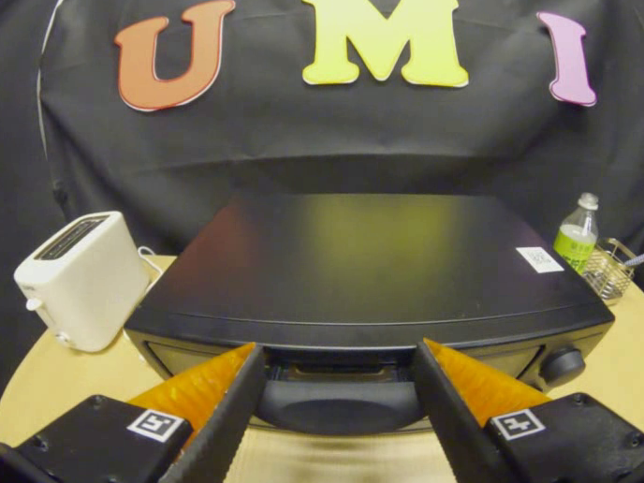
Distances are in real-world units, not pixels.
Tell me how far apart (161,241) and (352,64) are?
2.021 feet

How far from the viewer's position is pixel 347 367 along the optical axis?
0.145 metres

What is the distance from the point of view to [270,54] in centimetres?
47.7

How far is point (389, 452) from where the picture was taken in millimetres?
200

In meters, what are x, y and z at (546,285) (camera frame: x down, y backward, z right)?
(0.035, -0.159, 0.150)

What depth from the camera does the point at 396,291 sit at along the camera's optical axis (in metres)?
0.175

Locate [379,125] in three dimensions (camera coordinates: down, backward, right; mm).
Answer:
(-254, -530, 108)

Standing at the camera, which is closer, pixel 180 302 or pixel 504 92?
pixel 180 302

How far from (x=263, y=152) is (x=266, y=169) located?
41 millimetres

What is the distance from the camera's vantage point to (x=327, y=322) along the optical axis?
156 millimetres

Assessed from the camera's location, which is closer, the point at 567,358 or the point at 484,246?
the point at 567,358

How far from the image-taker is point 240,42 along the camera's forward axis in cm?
46.3

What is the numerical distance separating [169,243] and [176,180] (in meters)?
0.178

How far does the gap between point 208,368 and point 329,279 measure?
3.98 inches

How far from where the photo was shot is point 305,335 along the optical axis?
14.9 centimetres

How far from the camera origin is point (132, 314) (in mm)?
164

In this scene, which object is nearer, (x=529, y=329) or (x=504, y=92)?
(x=529, y=329)

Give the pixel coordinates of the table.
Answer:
[633, 361]
